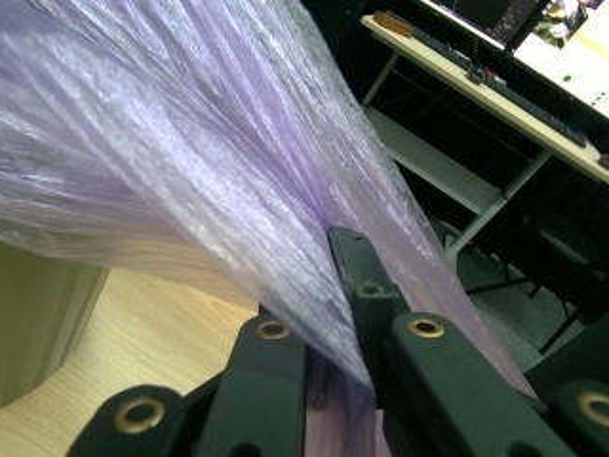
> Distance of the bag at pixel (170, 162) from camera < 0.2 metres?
yes
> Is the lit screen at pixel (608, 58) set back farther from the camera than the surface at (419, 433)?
yes
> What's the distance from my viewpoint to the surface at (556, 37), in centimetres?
154.7 centimetres
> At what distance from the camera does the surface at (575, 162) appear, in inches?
54.3 inches
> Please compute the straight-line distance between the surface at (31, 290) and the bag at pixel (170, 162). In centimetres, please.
12.3 centimetres
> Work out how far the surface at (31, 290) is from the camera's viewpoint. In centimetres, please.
16.5 centimetres
